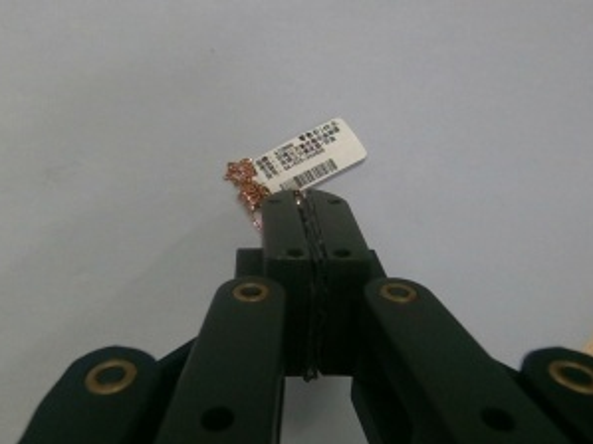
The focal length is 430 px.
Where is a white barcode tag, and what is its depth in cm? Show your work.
Location: (326, 151)
Edge pixels: (260, 182), (354, 135)
Apparent span = √((354 − 260)² + (182 − 135)²) = 105 px
Physical span ≈ 3.1 cm
Depth = focal length × physical span ÷ apparent span = 430 × 3.1 ÷ 105 = 12.7 cm
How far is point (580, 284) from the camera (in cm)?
11.6
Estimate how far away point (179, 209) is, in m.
0.115
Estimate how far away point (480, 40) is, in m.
0.141
